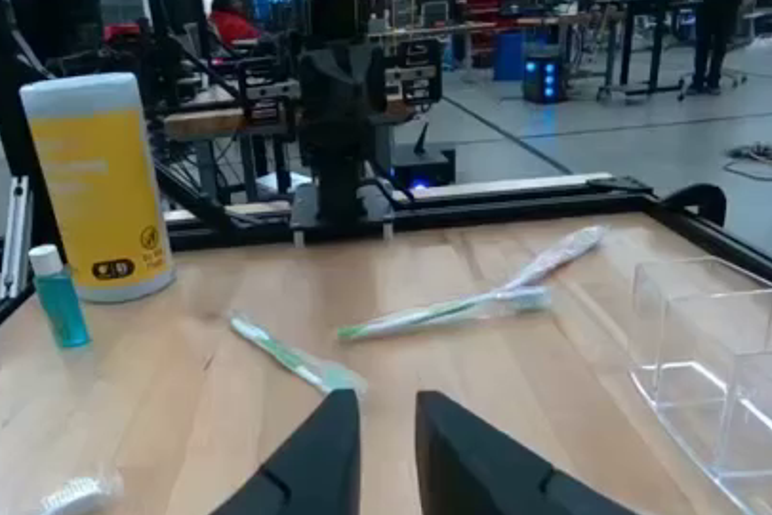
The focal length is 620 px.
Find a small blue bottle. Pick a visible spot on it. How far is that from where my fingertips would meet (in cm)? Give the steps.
Where the fingertips would meet: at (394, 418), depth ≈ 10.9 cm
Small blue bottle: at (52, 275), depth ≈ 52.2 cm
Forward = object depth - fingertip depth = 52.2 - 10.9 = 41.3 cm
Right of the fingertips ≈ -24.9 cm
Down from the fingertips ≈ -5.0 cm
Total distance = √(forward² + right² + down²) = √(41.3² + (-24.9)² + (-5.0)²) = 48.5 cm
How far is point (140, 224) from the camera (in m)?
0.61
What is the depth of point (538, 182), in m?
0.85
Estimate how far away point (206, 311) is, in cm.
59.1
